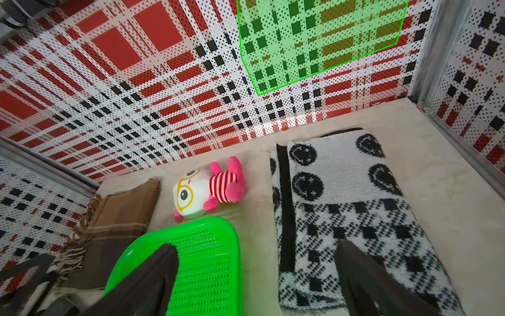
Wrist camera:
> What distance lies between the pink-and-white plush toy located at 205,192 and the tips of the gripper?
14.3 in
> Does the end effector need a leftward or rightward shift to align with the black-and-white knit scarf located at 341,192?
Right
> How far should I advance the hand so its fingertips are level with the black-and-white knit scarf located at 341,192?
8.9 in
